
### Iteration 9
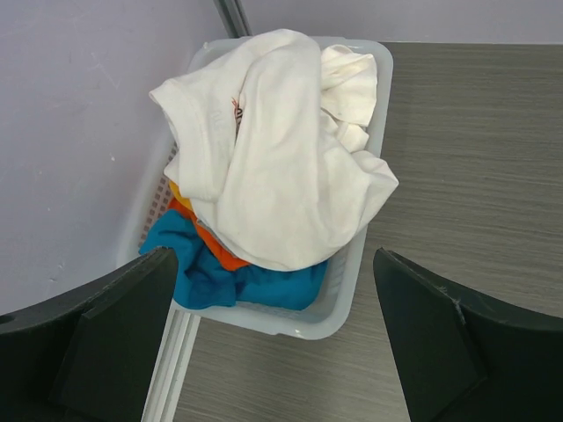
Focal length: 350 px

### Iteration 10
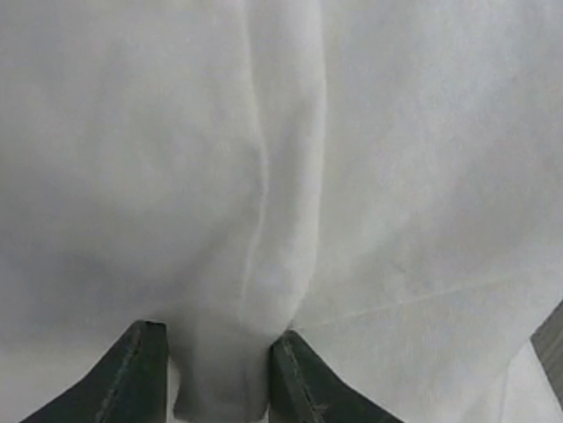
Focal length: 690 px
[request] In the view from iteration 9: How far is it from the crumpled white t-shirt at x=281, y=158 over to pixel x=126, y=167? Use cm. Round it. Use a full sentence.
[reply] Taking depth into account, the crumpled white t-shirt at x=281, y=158 and pixel x=126, y=167 are 19 cm apart.
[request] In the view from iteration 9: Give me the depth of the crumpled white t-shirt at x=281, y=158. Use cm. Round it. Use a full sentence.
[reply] The camera sees the crumpled white t-shirt at x=281, y=158 at a depth of 30 cm.
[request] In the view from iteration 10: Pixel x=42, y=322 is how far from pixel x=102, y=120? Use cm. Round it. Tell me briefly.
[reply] Straight-line distance, pixel x=102, y=120 to pixel x=42, y=322: 5 cm.
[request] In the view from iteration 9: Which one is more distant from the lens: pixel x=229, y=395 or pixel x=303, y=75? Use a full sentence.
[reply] Ranking pixel x=229, y=395 and pixel x=303, y=75 by depth, the farther comes out as pixel x=229, y=395.
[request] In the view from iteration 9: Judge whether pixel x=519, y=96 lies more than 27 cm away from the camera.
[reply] yes
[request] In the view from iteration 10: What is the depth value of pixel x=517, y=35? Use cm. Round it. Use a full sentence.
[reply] The depth of pixel x=517, y=35 is 14 cm.
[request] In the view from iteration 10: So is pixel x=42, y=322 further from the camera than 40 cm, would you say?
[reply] no
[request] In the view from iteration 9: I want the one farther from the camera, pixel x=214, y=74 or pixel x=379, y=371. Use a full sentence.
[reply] Ranking pixel x=214, y=74 and pixel x=379, y=371 by depth, the farther comes out as pixel x=379, y=371.
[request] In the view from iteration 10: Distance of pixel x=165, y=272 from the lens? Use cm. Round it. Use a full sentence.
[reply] The estimated depth of pixel x=165, y=272 from the camera is 14 cm.
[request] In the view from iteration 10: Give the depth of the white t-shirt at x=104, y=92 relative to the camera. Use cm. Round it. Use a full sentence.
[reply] The camera is separated from the white t-shirt at x=104, y=92 by 13 cm.
